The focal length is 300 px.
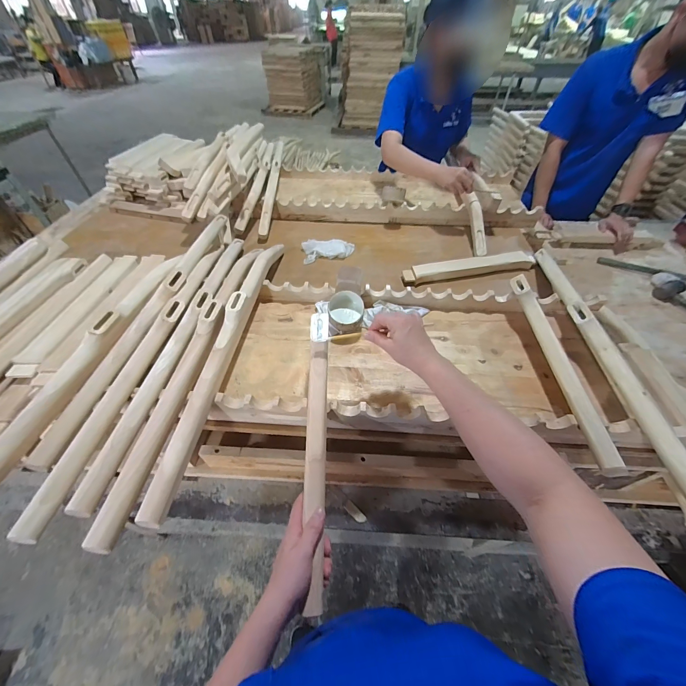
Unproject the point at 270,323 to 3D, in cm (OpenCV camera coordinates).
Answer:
(-17.3, -4.7, 71.8)

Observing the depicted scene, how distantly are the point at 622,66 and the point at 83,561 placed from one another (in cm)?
258.2

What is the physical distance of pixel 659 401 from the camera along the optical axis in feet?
2.035

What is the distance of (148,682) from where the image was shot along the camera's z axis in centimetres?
95.3

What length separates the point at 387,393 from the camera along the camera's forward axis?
586 millimetres

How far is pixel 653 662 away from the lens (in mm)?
176

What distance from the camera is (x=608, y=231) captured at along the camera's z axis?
3.822 ft

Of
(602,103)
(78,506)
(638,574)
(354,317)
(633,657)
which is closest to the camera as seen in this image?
(633,657)

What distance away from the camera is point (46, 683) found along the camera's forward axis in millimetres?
946

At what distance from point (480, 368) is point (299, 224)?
784mm

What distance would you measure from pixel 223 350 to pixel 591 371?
740 millimetres

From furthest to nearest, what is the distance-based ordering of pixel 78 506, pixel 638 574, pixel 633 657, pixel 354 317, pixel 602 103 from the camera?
pixel 602 103 > pixel 354 317 > pixel 78 506 > pixel 638 574 > pixel 633 657

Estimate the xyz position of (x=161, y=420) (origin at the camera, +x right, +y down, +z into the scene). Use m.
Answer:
(-0.289, 0.123, 0.480)

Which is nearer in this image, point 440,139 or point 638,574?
point 638,574

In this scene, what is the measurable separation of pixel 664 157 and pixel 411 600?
256.2 cm

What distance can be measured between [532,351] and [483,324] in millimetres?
115

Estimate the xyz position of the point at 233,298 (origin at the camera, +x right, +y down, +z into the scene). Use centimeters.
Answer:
(-23.3, -9.5, 64.1)

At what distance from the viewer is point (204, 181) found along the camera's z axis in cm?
95.3

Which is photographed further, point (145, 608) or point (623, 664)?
point (145, 608)

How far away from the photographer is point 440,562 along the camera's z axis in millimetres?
1161

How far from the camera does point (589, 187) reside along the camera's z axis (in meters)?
1.280

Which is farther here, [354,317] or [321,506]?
[354,317]

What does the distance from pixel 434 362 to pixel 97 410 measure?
1.742ft
